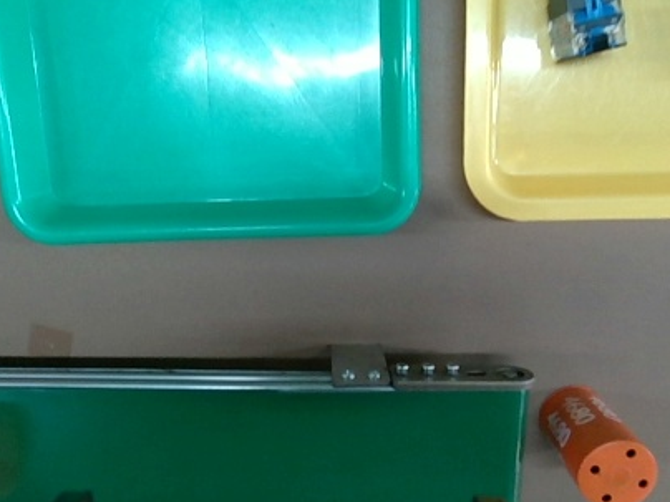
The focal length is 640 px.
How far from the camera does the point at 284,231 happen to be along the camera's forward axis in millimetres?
388

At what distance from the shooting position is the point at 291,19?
1.266ft

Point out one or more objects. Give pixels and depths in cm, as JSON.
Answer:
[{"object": "yellow tray", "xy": [659, 169], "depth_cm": 40.0}, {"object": "dark-green conveyor belt", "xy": [211, 476], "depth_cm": 37.0}, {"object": "green tray", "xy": [194, 63], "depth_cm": 39.2}]

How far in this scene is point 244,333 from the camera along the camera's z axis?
1.393 feet

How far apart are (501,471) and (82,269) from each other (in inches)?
11.50

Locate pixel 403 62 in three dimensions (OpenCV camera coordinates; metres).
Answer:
(0.039, -0.108, 0.372)

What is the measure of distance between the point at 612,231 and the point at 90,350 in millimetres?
351

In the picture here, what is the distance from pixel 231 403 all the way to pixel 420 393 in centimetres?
10.7

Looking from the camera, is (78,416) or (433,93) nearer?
(78,416)

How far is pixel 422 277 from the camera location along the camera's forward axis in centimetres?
41.5

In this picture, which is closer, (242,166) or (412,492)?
(412,492)

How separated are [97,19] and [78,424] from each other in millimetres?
241

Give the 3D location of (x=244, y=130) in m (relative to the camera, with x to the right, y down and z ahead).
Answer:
(-0.056, -0.074, 0.399)

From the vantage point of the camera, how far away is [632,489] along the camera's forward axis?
14.13 inches

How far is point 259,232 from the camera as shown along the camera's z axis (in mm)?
389

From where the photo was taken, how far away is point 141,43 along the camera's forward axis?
1.282 ft

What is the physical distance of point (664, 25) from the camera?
0.383 meters
